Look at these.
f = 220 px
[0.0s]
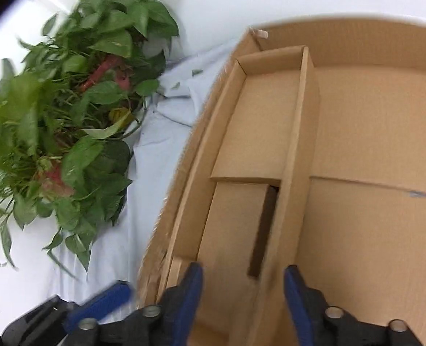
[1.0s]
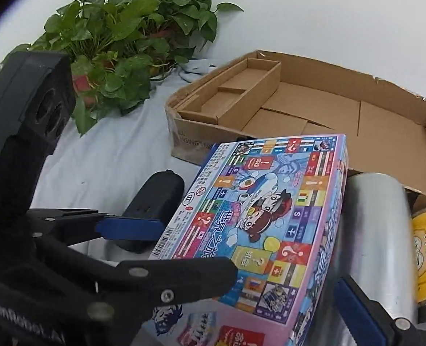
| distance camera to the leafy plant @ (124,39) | 39 centimeters |
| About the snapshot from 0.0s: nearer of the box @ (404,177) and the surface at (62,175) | the box @ (404,177) |
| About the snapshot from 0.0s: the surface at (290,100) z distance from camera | 18 centimeters |
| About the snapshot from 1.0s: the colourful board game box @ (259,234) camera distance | 12 centimeters |
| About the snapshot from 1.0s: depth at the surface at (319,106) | 38 centimeters |
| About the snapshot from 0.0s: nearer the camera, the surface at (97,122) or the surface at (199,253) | the surface at (199,253) |
